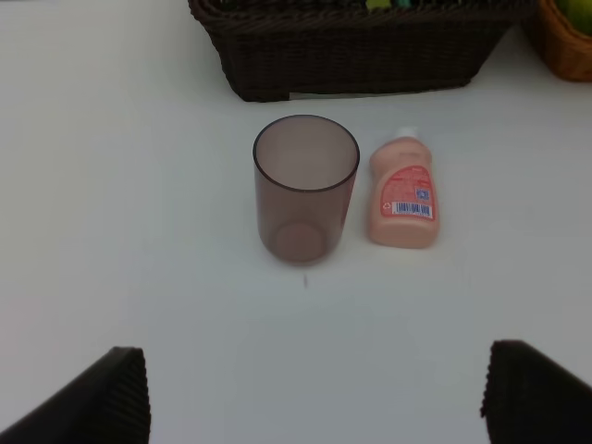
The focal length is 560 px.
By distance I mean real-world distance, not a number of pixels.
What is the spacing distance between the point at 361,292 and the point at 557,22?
1.054 feet

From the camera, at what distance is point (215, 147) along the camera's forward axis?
1.609ft

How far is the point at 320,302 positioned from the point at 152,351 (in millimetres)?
120

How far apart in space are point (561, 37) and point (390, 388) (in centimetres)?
36.0

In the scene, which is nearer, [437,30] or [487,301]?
[487,301]

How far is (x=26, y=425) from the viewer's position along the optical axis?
8.8cm

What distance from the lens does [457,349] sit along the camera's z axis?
1.266 feet

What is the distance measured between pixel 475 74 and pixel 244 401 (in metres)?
0.37

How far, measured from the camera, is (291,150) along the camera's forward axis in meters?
0.38

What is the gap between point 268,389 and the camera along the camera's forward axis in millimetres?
362

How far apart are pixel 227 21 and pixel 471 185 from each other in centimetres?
24.1

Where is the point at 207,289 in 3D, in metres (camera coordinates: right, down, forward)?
(-0.067, 0.046, 0.406)

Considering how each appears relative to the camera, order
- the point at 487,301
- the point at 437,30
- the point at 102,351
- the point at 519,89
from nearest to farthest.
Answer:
the point at 102,351 < the point at 487,301 < the point at 437,30 < the point at 519,89

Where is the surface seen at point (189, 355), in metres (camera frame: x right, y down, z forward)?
(-0.074, 0.086, 0.374)

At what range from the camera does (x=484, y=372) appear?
1.235 ft

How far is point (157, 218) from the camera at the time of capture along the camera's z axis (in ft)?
1.45

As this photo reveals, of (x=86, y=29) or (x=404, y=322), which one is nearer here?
(x=404, y=322)

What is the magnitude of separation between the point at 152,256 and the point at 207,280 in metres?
0.05

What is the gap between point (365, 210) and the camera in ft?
1.50

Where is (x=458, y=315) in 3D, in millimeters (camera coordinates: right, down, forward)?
(113, 64, 402)

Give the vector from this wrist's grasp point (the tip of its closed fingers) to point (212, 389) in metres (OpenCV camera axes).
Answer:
(-0.060, 0.075, 0.237)

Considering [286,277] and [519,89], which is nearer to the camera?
[286,277]

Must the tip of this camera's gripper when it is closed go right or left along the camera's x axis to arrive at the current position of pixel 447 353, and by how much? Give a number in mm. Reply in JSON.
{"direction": "right", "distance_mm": 96}

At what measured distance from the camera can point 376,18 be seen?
44.9cm

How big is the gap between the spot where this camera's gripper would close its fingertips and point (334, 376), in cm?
25.6

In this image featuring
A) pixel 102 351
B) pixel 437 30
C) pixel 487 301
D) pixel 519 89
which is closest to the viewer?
pixel 102 351

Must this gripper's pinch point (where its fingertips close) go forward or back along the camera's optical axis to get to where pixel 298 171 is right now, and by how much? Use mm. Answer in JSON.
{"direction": "forward", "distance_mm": 250}
